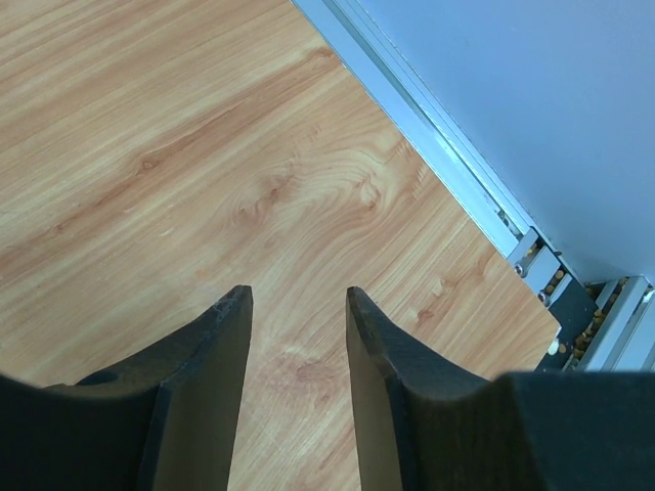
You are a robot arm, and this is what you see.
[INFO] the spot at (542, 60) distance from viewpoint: 305 millimeters
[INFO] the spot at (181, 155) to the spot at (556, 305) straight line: 295 millimeters
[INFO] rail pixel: (419, 113)
